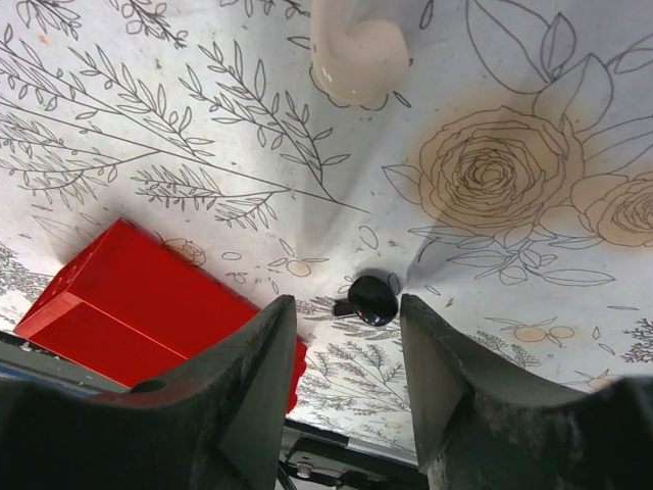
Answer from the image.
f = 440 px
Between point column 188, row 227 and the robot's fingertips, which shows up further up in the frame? point column 188, row 227
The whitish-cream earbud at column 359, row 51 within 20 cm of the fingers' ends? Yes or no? yes
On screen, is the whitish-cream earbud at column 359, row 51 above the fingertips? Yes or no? yes
